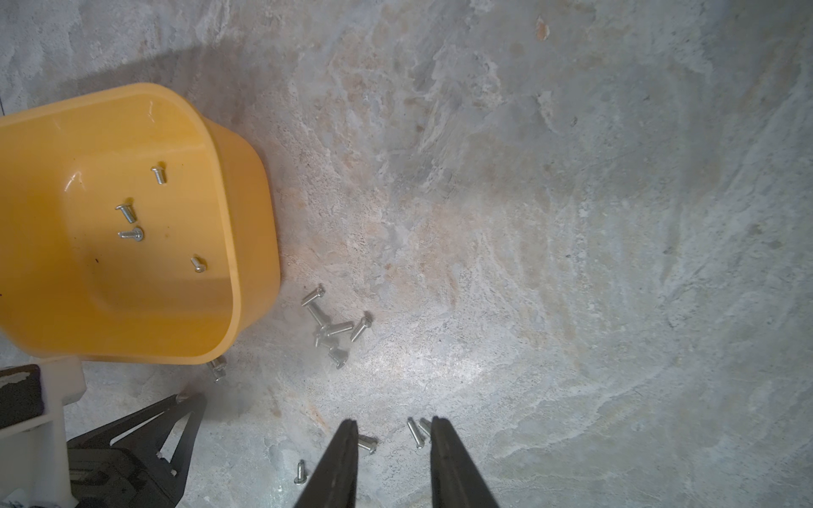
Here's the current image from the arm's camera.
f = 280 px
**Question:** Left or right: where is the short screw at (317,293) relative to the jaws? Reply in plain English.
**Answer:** Measured against the claw, the short screw at (317,293) lies left.

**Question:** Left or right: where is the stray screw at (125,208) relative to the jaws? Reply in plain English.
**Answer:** Measured against the claw, the stray screw at (125,208) lies left.

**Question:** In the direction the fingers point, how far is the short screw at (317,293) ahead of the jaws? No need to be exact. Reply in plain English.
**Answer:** Along where the gripper points, the separation between its tips and the short screw at (317,293) is 14cm.

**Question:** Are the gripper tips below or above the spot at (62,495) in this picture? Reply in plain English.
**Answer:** In the picture, the gripper tips are above the spot at (62,495).

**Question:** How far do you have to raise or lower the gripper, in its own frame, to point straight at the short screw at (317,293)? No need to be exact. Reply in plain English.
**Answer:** The gripper's vertical error to the short screw at (317,293), expressed in its own frame, is 3cm down.

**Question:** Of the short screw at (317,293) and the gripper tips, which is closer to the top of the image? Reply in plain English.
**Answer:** The short screw at (317,293) is closer to the top edge than the gripper tips.

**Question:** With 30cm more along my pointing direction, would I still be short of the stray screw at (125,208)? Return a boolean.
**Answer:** false

